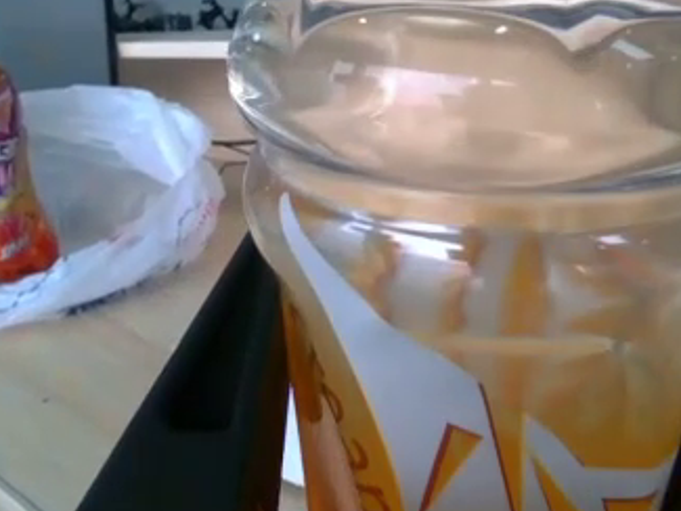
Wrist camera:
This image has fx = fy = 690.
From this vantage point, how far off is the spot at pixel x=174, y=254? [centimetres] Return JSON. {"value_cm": 60.0}
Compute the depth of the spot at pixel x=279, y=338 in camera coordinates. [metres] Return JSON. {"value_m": 0.098}
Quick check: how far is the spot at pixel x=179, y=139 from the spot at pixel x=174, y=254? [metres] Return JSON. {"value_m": 0.125}
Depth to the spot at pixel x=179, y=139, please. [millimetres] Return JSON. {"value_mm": 660}
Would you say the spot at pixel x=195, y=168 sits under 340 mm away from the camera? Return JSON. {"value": false}
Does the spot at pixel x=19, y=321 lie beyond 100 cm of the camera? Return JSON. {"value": false}
